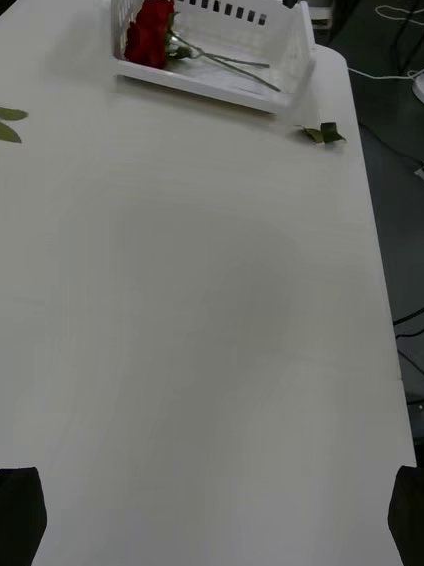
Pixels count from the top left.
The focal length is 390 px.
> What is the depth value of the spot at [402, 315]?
158.7 cm.
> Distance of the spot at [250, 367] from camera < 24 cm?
No.
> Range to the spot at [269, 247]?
56.1 cm.
